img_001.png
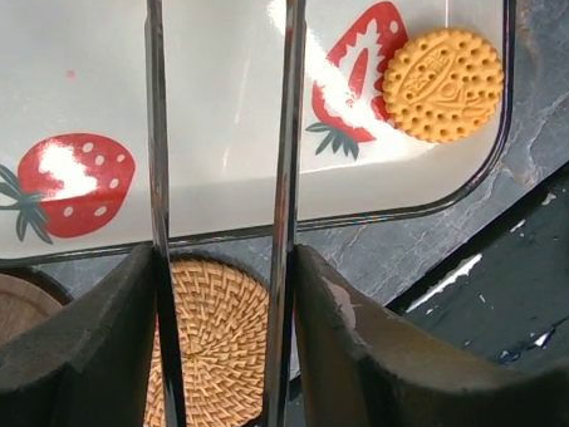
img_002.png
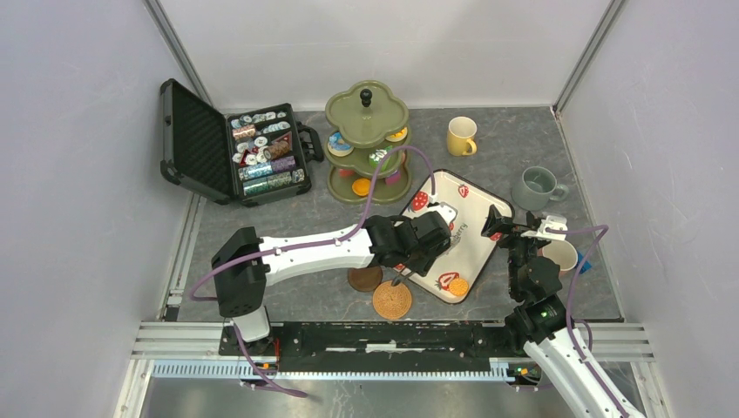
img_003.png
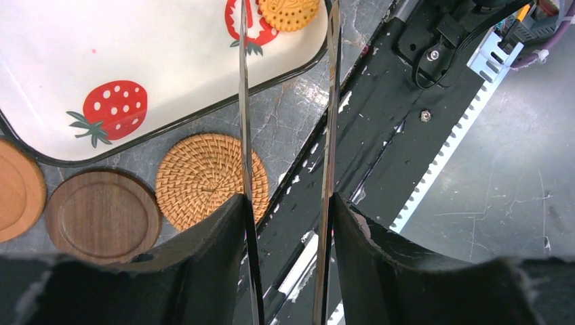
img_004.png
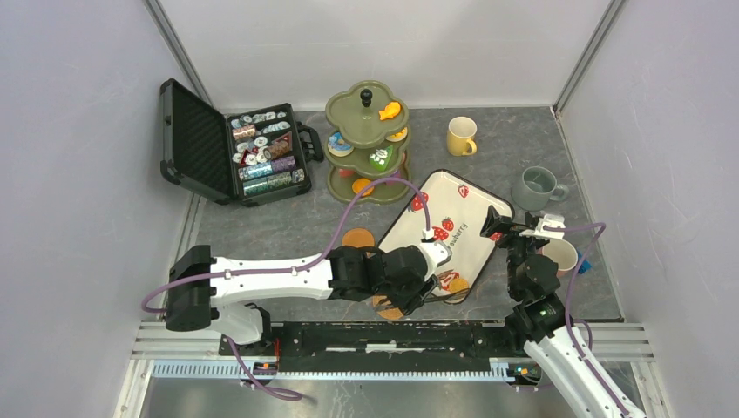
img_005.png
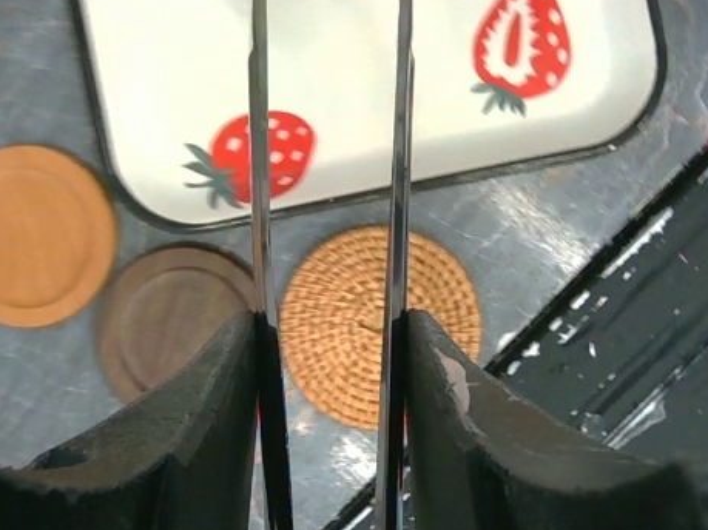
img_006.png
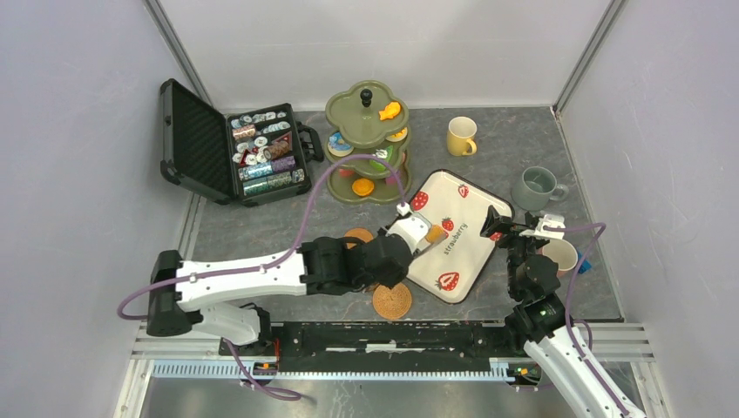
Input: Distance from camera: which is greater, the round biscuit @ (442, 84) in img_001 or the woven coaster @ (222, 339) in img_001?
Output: The woven coaster.
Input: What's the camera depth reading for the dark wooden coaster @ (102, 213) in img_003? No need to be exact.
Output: 246 mm.
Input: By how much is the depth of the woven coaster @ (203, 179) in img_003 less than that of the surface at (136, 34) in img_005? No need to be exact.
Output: 62 mm.
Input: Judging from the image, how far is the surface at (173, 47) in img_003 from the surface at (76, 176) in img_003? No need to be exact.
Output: 132 mm.
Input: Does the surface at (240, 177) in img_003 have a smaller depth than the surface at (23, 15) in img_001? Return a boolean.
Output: False
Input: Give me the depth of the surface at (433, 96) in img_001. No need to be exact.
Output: 232 mm.
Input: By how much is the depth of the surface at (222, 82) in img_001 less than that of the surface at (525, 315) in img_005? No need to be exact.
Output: 97 mm.
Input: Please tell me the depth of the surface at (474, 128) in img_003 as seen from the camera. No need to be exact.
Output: 295 mm.
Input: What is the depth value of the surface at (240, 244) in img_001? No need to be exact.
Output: 258 mm.
